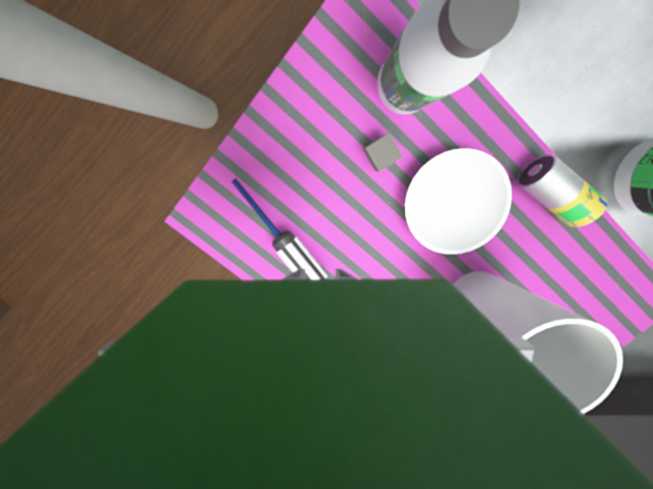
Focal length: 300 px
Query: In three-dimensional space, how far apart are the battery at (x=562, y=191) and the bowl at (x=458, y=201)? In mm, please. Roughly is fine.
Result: 77 mm.
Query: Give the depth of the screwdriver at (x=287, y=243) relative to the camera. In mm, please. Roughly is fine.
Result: 262 mm.
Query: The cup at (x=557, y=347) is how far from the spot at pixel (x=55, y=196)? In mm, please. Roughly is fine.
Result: 1301 mm.
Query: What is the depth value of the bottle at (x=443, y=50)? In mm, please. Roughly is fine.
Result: 145 mm.
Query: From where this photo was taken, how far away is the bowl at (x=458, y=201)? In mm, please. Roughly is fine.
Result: 270 mm.
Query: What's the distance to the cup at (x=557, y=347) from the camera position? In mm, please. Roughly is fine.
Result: 234 mm.
